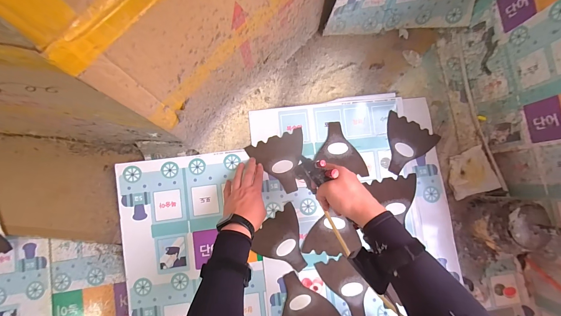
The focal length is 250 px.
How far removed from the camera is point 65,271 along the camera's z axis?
584mm

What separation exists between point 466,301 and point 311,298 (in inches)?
13.16

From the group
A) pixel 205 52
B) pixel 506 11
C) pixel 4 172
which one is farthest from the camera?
pixel 4 172

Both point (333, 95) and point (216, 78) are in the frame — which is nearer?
point (216, 78)

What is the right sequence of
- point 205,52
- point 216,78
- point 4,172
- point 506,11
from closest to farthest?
1. point 205,52
2. point 216,78
3. point 506,11
4. point 4,172

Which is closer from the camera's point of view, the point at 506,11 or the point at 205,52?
the point at 205,52

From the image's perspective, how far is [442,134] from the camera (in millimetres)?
618

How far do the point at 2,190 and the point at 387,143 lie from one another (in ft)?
3.028

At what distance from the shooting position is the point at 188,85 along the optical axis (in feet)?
1.341

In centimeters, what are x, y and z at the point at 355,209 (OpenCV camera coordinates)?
(11.5, 7.9, 39.0)

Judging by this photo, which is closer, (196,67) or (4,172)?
(196,67)

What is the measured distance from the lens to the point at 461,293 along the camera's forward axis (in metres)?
0.317

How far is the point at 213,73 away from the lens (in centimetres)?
44.5

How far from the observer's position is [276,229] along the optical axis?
0.584m

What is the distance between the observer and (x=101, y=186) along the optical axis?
597mm

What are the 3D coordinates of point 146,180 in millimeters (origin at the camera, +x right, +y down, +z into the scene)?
(-312, 52, 590)

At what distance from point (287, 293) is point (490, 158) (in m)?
0.569

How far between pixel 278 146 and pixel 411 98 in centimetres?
34.6

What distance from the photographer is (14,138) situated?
606 mm

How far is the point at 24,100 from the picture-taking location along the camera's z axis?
1.236 ft

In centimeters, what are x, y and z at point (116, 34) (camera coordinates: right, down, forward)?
(-16.0, -12.0, 24.7)

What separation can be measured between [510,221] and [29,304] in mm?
1028

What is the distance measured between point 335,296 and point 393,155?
13.80 inches
